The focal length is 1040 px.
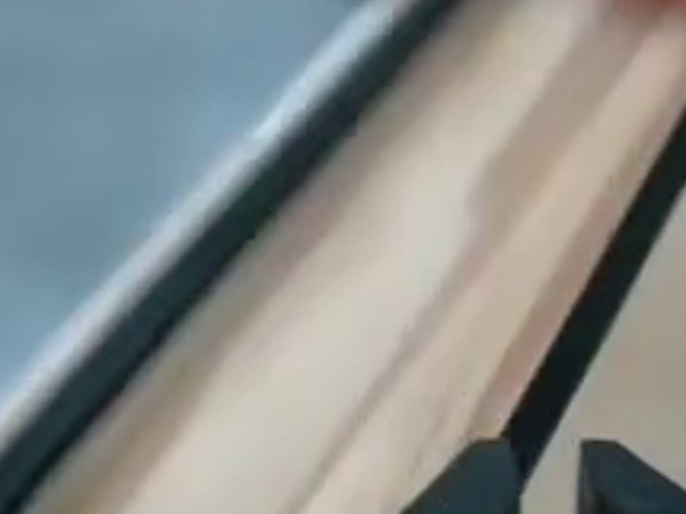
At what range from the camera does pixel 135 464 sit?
1.442ft

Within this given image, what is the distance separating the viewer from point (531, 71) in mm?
543

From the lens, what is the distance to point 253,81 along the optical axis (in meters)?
1.775

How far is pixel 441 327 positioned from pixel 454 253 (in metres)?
0.040

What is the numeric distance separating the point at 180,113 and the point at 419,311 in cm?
134.2

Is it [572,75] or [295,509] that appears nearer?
[295,509]

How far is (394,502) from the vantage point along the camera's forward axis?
1.378ft

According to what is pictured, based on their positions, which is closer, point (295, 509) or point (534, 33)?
point (295, 509)

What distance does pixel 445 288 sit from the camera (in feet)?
1.561

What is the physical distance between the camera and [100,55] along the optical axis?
1.849m

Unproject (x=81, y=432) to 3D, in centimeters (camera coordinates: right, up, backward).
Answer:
(-10.9, -7.5, -44.9)

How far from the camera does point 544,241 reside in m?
0.483

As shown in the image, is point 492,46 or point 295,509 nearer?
point 295,509

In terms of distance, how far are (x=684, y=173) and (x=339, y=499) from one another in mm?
231

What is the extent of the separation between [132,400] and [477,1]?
0.287 m

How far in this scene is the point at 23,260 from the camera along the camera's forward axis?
1.626 metres

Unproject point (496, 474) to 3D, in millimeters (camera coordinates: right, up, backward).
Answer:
(14, -20, -93)

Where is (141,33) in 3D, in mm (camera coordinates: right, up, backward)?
(-341, 385, -1867)

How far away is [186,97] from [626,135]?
52.48 inches

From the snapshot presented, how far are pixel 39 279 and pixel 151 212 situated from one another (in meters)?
0.192

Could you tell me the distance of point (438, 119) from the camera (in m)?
0.531
